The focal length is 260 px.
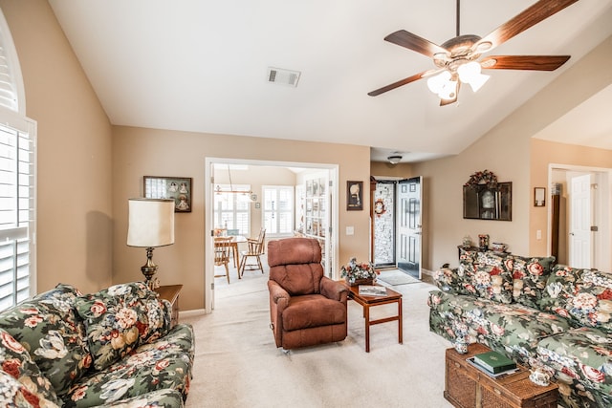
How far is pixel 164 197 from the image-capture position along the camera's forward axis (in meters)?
3.32

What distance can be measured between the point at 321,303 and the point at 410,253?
11.6ft

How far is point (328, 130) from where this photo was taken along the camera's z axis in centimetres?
374

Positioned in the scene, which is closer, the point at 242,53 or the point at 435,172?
the point at 242,53

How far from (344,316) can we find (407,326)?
38.0 inches

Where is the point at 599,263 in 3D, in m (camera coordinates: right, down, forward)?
(5.10, 1.03, 4.52)

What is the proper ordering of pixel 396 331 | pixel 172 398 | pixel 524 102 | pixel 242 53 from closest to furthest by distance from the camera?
pixel 172 398, pixel 242 53, pixel 396 331, pixel 524 102

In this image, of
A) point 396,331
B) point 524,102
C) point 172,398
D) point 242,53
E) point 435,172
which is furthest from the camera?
point 435,172

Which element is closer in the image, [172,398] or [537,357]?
[172,398]

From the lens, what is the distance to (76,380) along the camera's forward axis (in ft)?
4.40

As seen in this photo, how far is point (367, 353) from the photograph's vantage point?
8.28ft

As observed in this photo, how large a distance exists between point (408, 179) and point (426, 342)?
11.5 feet

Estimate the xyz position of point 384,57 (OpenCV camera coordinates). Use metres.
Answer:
(0.81, -1.51, 2.68)

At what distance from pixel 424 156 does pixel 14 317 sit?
5566mm

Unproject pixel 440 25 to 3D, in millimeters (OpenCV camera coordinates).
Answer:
(1250, -1664, 2420)

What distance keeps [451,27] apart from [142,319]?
3555 millimetres

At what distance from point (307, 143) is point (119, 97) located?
235 centimetres

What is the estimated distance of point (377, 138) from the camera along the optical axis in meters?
4.09

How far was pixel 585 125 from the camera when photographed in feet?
12.2

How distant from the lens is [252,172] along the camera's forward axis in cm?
754

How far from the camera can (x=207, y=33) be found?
7.45 ft

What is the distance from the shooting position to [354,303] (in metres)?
3.89

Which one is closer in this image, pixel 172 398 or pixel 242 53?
pixel 172 398
